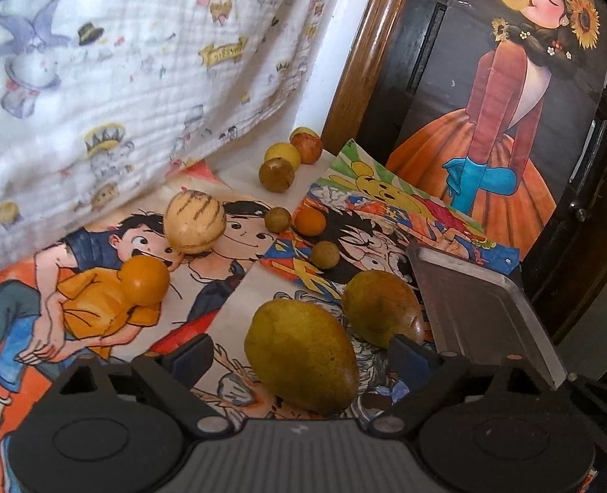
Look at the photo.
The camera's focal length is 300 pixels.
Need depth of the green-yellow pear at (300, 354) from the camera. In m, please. 0.133m
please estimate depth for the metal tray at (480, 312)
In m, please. 0.305m
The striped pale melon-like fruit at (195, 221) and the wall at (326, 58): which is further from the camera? the wall
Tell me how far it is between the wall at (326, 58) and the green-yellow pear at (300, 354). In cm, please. 63.2cm
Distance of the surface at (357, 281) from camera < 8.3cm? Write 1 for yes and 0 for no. 0
